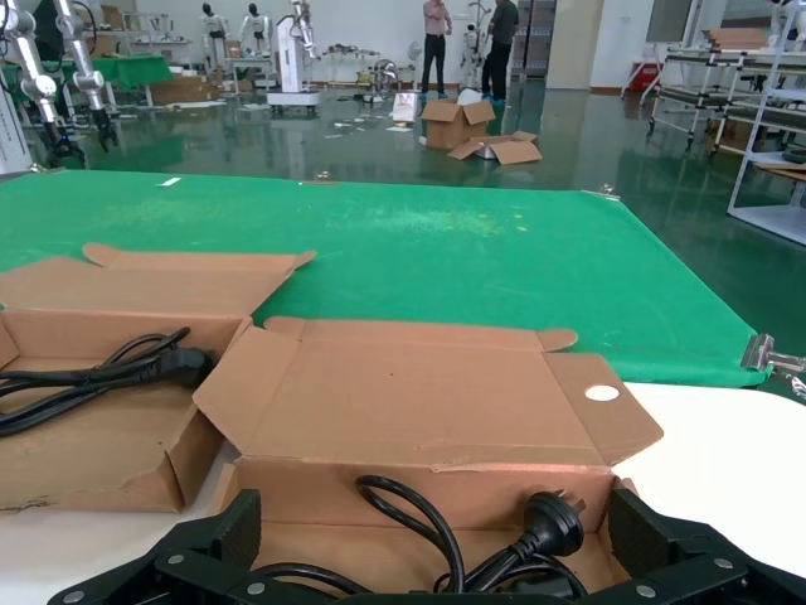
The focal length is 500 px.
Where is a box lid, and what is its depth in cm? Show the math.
Pixel: (435, 396)
Edges: (202, 385), (639, 405)
Span in the image = sqrt((639 - 202)**2 + (405 - 385)**2) = 437 px
Real span ~ 31.2 cm
Distance = focal length * real span / span in the image = 500 * 31.2 / 437 = 35.7 cm
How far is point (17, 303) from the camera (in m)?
0.46
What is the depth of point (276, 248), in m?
0.69
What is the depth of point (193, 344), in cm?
46.5
